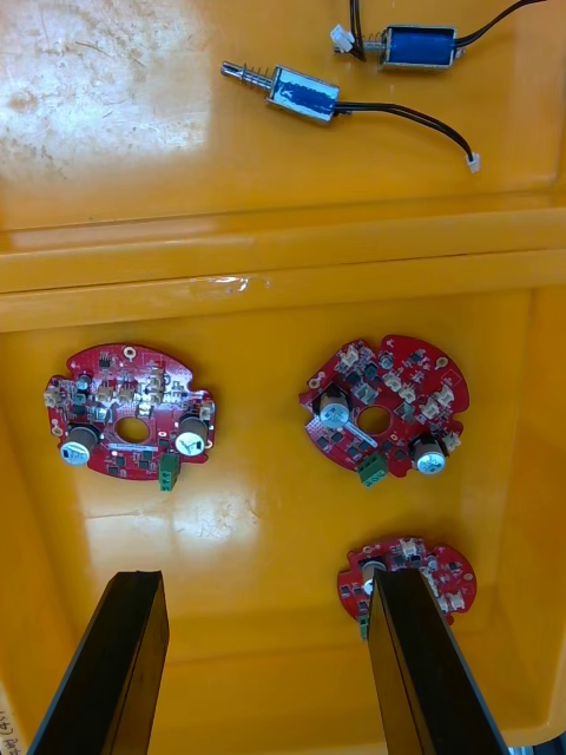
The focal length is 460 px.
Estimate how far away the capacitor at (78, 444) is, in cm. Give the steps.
True span ≈ 2.0 cm
Opposite edges: (69, 462), (87, 427)
Apparent span = √((87 - 69)² + (462 - 427)²) = 39 px
Depth = focal length × true span / apparent span = 460 × 2.0 / 39 = 23.6 cm
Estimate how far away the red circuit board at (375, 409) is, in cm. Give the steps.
True span ≈ 9.0 cm
Opposite edges: (313, 442), (456, 367)
Apparent span = √((456 - 313)² + (442 - 367)²) = 161 px
Depth = focal length × true span / apparent span = 460 × 9.0 / 161 = 25.7 cm
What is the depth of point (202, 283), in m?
0.178
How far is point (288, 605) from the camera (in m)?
0.322
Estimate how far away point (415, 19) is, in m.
0.205
